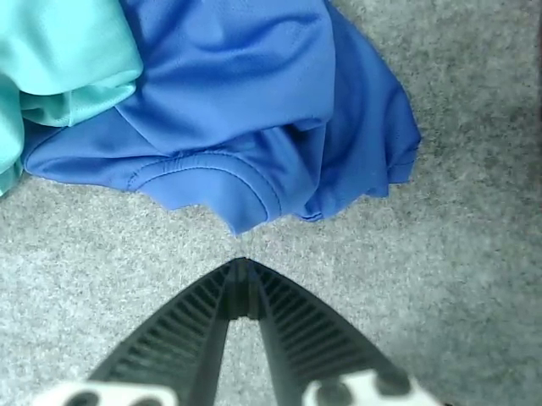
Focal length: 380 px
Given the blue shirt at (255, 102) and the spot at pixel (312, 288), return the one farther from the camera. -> the spot at pixel (312, 288)
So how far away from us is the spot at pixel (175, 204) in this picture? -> approx. 0.191 m
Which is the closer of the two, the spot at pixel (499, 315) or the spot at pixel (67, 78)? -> the spot at pixel (67, 78)
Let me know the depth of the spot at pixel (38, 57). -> approx. 0.144 m
